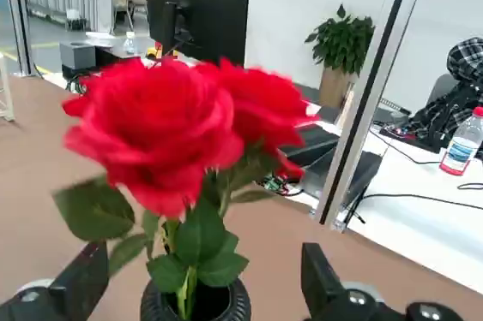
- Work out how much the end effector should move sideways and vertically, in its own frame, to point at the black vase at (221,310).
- Right by 0.005 m, down by 0.092 m.
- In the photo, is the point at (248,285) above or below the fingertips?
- Below.
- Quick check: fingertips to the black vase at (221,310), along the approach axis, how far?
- Approx. 0.086 m.
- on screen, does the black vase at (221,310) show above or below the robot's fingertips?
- Below.
